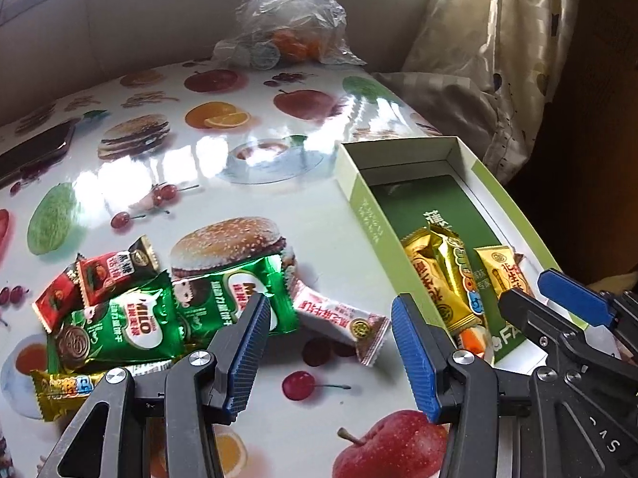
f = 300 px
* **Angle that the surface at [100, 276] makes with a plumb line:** 85°
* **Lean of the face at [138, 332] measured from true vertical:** 88°
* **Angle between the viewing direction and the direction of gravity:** 36°
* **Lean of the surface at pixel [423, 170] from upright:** 86°
